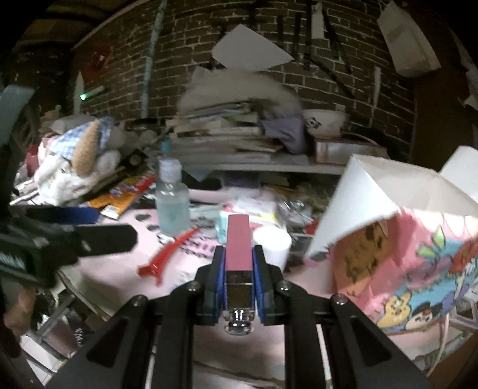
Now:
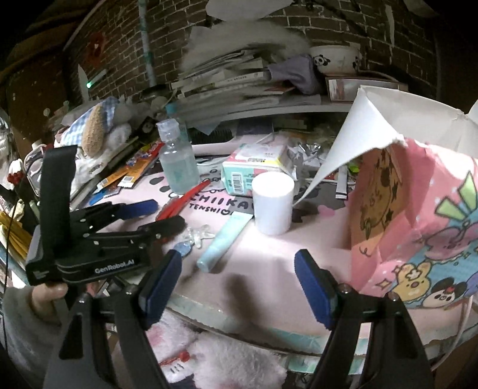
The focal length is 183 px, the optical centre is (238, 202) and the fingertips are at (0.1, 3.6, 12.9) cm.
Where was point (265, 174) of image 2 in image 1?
[264, 228]
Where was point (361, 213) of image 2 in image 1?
[346, 263]
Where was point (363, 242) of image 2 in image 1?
[350, 286]
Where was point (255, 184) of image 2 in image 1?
[257, 237]
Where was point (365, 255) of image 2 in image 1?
[353, 296]
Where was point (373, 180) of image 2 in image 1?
[357, 236]
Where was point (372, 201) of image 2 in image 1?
[357, 252]
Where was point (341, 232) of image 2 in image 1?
[326, 280]
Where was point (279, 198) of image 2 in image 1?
[280, 251]
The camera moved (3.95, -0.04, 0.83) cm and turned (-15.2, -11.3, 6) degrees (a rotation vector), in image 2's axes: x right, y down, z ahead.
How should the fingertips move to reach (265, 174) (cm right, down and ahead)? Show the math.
In image 1: (264, 228)
Lens distortion: small
Corrected for the turn = (264, 228) rotated by (15.2, 11.3, -6) degrees = (303, 174)
Shift in x = 303 − 265 = 38 px
Pixels from centre = 303 − 238 = 65 px
Depth = (focal length × move right − pixels from centre × move ahead) / shift = (183 × 3.95 − 65 × 0.83) / 38 = (722.85 − 53.95) / 38 = 668.9 / 38 = 17.6 cm
Right of the camera = (x − centre x) × depth / focal length = (265 − 238) × 17.6 / 183 = 2.6 cm
Down from the camera = (y − centre y) × depth / focal length = (174 − 202) × 17.6 / 183 = -2.7 cm
From the fingertips = (right, down, depth) − fingertips = (2.6, -2.7, 17.6) − (0.1, 3.6, 12.9) = (2.5, -6.3, 4.7) cm
Between the fingers? no
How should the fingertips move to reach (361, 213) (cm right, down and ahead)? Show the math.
In image 1: (346, 263)
Lens distortion: too large to triangulate
Depth by eye ≈ 14.4 cm
Right of the camera ≈ 11.5 cm
Down from the camera ≈ 1.0 cm
From the fingertips = (right, down, depth) − fingertips = (11.5, 1.0, 14.4) − (0.1, 3.6, 12.9) = (11.4, -2.6, 1.5) cm
Between the fingers? no
